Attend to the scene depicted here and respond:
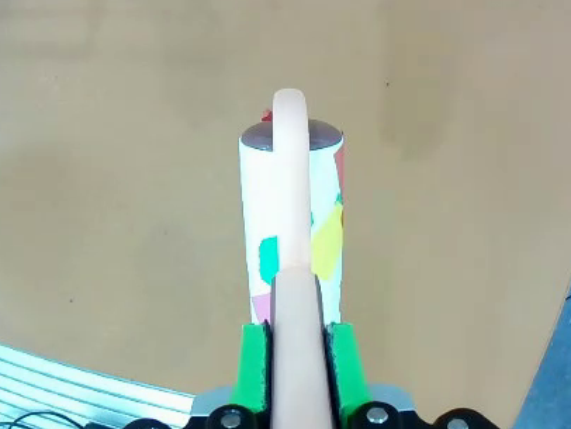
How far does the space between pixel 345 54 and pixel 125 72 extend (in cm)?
18.4

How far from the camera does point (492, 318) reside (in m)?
0.436

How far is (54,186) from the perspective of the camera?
17.84 inches

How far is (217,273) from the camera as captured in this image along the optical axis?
1.501ft

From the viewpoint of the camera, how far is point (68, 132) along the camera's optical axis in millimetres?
434

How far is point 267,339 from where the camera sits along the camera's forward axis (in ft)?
0.473

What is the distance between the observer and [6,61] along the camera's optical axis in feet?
1.377

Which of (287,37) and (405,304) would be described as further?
(405,304)

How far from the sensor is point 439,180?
0.403 m

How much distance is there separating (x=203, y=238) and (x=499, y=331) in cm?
28.7

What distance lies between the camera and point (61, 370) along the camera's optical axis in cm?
64.9

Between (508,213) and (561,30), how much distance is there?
0.525ft

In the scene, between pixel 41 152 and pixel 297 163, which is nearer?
pixel 297 163

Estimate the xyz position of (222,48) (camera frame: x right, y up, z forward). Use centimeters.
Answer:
(-5.1, 13.3, 39.2)

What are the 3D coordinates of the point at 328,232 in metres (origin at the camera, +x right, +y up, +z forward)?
(0.016, -0.007, 0.195)

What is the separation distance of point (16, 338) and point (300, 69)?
433mm

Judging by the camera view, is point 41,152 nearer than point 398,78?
No

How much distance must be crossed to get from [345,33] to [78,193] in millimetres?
278

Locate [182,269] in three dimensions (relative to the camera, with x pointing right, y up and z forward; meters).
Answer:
(-0.095, -0.050, 0.461)

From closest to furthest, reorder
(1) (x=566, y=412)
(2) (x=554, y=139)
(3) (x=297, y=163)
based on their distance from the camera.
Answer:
(3) (x=297, y=163)
(2) (x=554, y=139)
(1) (x=566, y=412)

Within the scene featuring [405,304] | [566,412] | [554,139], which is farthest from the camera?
[566,412]

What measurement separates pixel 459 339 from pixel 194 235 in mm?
262

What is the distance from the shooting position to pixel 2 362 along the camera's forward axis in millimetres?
666
